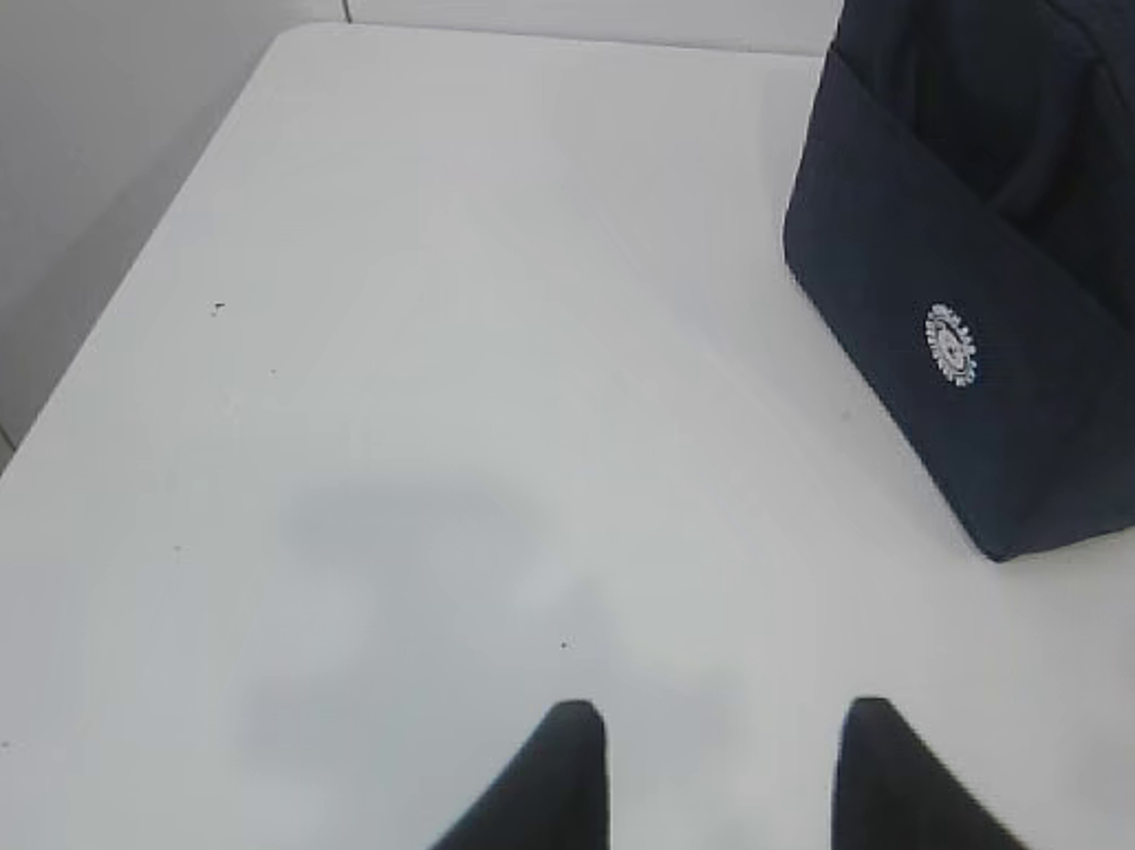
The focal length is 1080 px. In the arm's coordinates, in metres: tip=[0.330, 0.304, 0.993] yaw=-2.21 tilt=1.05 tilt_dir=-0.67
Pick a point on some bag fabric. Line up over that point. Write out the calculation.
Bag fabric: pixel (1085, 225)
Where the gripper would land: below the image
Error right in the image: about 0.108 m
Error up in the image: about 0.200 m
Image right, in the arm's axes = (cos(yaw), sin(yaw)) = (cos(-2.21), sin(-2.21)) = (-0.597, -0.803)
Image up, in the arm's axes = (-sin(yaw), cos(yaw)) = (0.803, -0.597)
Move = error right * image right + error up * image up = 0.108 * (-0.597, -0.803) + 0.200 * (0.803, -0.597) = (0.096, -0.206) m
Goal = tip + move = (0.330, 0.304) + (0.096, -0.206) = (0.426, 0.098) m
Length of the move = sqrt(0.096^2 + (-0.206)^2) = 0.227 m
Already lined up (within 0.02 m)? 0.227 >= 0.02, so no
